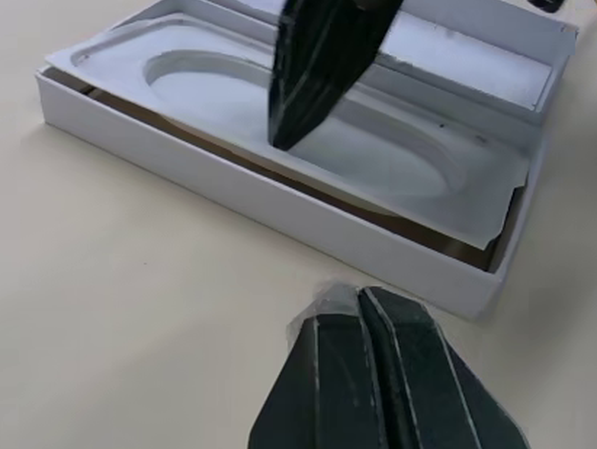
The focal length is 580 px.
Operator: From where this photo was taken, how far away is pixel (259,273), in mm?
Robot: About 184 millimeters.
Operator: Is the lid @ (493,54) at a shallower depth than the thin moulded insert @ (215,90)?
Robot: No.
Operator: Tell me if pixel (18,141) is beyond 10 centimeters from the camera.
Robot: Yes.
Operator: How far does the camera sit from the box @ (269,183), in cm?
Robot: About 18.5 centimeters.
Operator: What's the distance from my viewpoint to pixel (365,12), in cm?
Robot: About 17.4 centimeters.
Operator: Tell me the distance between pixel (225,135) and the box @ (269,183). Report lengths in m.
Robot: About 0.027 meters.
